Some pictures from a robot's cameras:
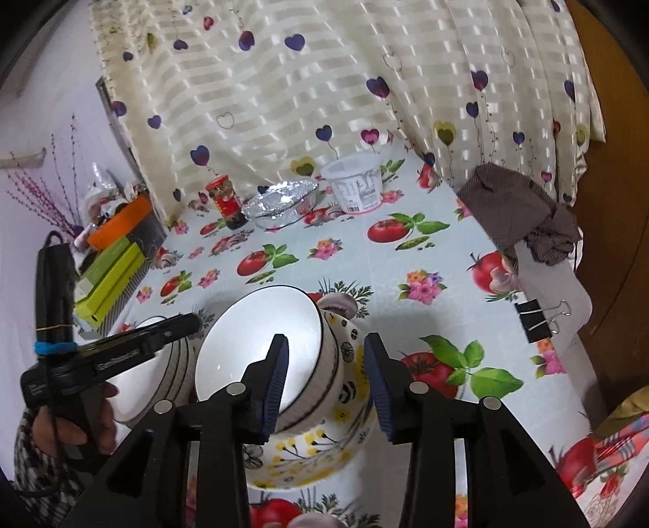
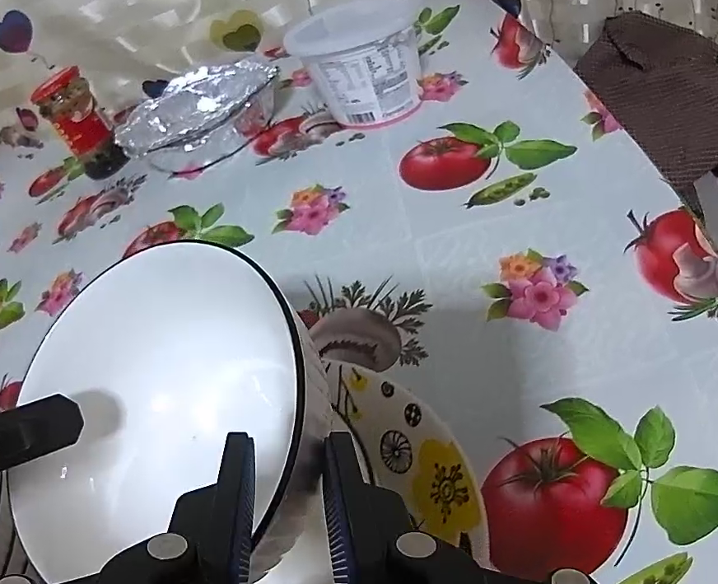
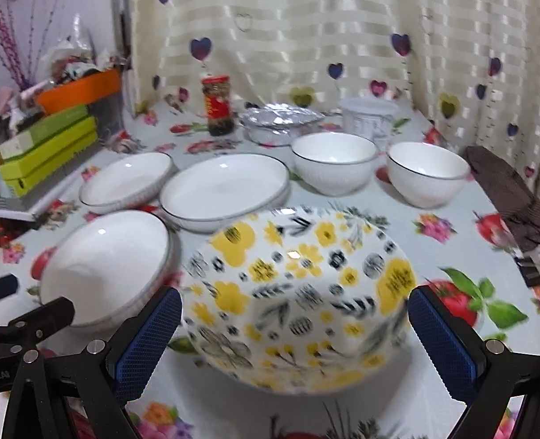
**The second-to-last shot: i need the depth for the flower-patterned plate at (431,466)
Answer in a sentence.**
The depth is 18.5 cm.

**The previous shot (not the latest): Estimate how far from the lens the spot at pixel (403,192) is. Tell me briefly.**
Around 35.7 cm.

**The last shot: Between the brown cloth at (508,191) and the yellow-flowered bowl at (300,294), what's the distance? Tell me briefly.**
Straight line: 65.9 cm.

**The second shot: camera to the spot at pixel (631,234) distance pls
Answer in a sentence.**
Its depth is about 27.5 cm.

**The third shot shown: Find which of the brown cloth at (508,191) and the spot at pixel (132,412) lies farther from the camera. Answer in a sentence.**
That would be the brown cloth at (508,191).

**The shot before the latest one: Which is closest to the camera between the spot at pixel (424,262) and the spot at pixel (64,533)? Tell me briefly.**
the spot at pixel (64,533)

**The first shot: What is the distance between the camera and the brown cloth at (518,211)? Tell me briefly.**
Somewhere near 46.5 cm.

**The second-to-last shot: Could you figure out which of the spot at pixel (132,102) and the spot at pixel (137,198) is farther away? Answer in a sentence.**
The spot at pixel (132,102) is the farther one.

